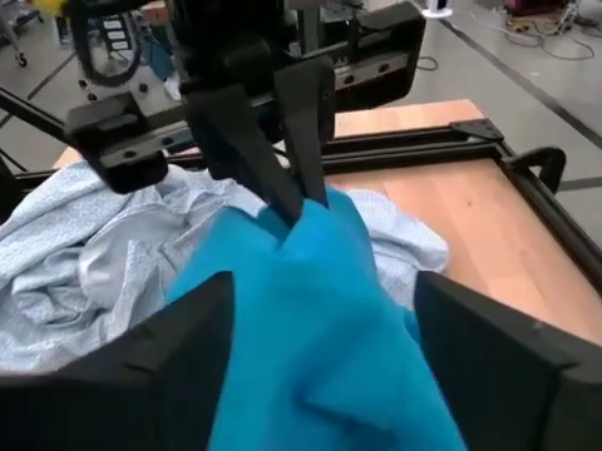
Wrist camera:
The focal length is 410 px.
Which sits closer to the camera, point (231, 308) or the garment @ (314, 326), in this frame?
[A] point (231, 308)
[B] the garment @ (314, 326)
A
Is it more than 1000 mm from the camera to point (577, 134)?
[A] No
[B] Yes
B
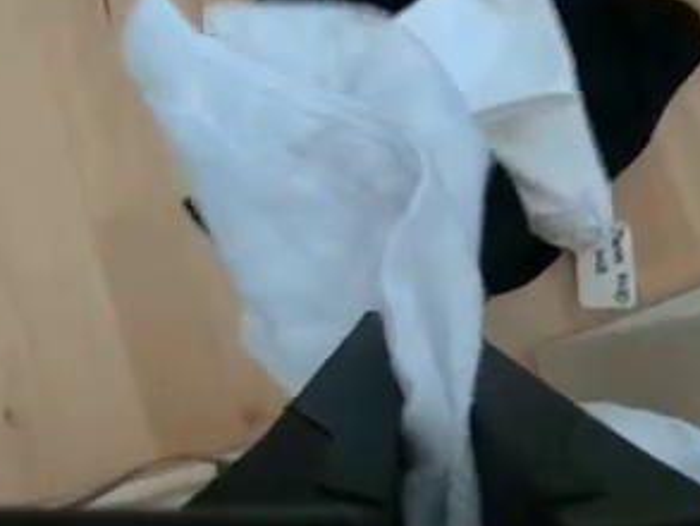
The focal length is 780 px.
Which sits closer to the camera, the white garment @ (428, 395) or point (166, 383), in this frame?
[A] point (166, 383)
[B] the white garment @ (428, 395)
B
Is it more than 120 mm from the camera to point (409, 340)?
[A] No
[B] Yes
A
